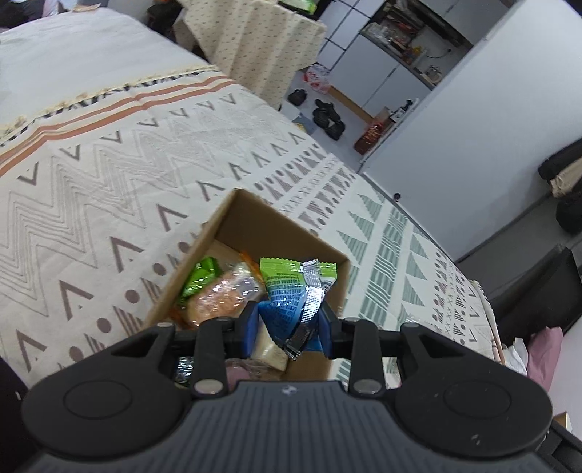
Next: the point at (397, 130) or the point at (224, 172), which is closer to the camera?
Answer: The nearer one is the point at (224, 172).
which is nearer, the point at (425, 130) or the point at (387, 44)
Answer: I'd say the point at (425, 130).
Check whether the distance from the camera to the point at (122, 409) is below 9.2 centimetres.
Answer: Yes
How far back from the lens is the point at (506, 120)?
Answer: Its depth is about 96.8 centimetres.
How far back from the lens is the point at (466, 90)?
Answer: 100.6 centimetres, roughly.
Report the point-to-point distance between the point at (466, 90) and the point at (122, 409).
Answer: Looks like 158.7 centimetres.
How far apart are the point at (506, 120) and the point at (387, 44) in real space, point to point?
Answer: Roughly 155.3 centimetres in a straight line.
